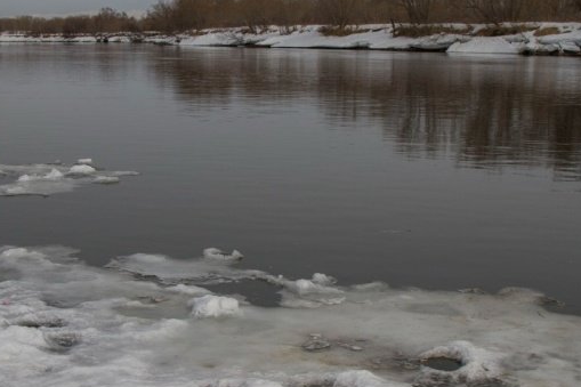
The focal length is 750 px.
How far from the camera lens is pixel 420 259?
847 centimetres

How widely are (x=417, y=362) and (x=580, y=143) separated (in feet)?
41.4

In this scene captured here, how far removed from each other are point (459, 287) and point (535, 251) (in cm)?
175

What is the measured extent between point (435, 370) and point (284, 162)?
8.96 meters

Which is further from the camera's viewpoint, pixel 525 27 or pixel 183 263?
pixel 525 27

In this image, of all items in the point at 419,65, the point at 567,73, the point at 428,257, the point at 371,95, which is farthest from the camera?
the point at 419,65

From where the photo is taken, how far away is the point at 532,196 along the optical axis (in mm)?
11616

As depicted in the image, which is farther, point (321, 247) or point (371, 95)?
point (371, 95)

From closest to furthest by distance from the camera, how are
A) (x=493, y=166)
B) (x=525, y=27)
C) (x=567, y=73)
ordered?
(x=493, y=166) < (x=567, y=73) < (x=525, y=27)

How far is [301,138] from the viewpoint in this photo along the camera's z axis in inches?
684

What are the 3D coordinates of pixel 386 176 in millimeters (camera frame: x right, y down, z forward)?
(1643, -302, 13089)

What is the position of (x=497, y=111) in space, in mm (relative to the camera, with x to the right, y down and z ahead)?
(6106, -2454, 22698)

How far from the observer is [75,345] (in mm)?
5793

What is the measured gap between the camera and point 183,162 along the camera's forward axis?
14272 mm

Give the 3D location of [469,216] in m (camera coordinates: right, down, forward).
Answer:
(2.42, 0.30, 10.45)

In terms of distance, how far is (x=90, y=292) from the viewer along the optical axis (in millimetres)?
7023

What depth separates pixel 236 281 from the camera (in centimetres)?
755

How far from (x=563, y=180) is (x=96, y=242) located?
806cm

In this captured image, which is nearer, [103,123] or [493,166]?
[493,166]

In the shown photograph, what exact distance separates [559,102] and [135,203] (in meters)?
18.9

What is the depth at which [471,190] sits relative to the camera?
12.0 m

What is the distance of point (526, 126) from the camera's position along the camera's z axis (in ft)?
64.6

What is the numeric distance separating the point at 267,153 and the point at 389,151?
8.44ft
